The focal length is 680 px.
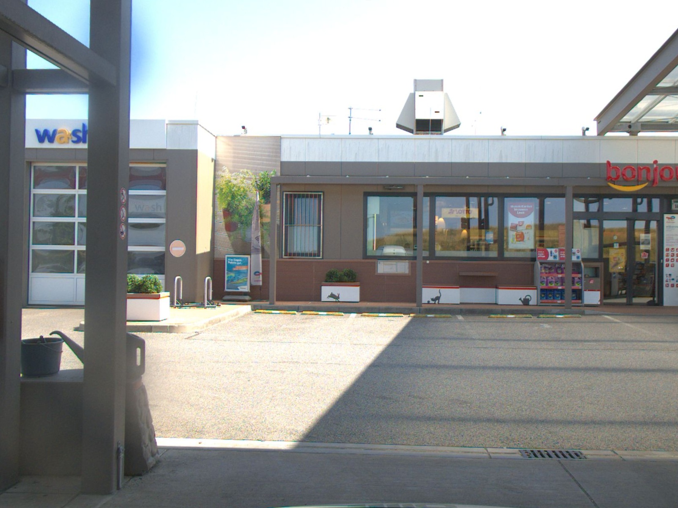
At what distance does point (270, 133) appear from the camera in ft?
61.9

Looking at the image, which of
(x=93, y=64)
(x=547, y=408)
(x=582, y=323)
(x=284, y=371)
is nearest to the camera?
(x=93, y=64)

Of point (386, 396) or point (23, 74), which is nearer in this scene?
point (23, 74)

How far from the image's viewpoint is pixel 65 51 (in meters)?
3.58

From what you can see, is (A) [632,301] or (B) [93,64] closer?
(B) [93,64]

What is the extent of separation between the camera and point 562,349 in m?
11.0

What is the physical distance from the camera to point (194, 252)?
56.5ft

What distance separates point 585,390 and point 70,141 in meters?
14.3

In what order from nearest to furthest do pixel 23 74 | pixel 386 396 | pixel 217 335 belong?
pixel 23 74 < pixel 386 396 < pixel 217 335

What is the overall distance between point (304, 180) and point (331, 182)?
2.27 ft

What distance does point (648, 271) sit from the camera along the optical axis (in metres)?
20.6

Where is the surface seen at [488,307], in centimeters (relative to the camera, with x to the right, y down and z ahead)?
(368, 127, 1667)

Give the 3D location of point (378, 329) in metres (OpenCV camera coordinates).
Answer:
(0.77, 1.41, 13.48)

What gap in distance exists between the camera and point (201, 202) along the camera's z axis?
17570mm

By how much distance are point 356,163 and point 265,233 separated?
3090 millimetres

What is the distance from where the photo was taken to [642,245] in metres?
18.2

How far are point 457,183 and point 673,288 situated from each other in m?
6.61

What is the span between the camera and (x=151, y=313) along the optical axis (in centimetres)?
1287

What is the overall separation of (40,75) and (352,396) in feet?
14.7

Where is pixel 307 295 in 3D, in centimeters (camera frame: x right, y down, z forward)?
(-87, 109, 1872)

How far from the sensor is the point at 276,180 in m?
17.2

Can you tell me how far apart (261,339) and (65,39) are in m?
8.57

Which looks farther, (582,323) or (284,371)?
(582,323)
